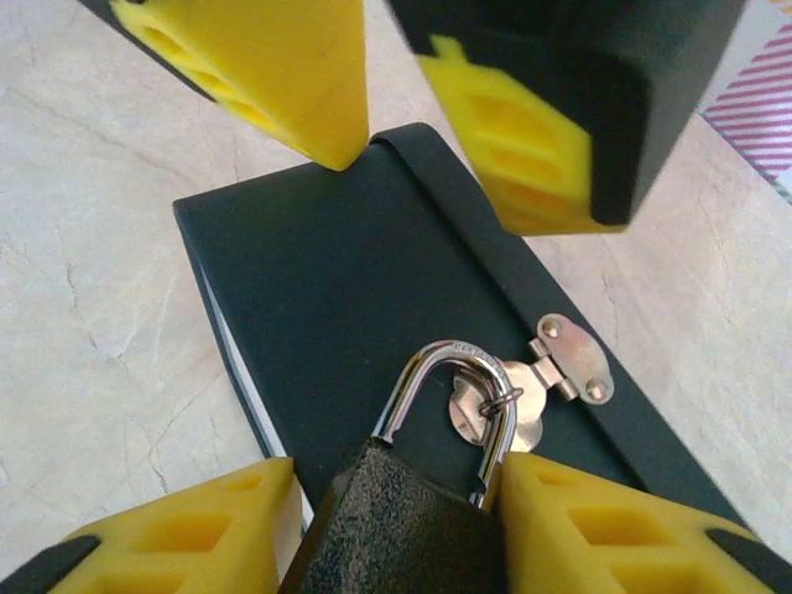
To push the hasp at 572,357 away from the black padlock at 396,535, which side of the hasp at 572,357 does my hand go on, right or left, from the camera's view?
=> left
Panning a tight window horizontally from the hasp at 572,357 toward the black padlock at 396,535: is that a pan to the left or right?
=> left
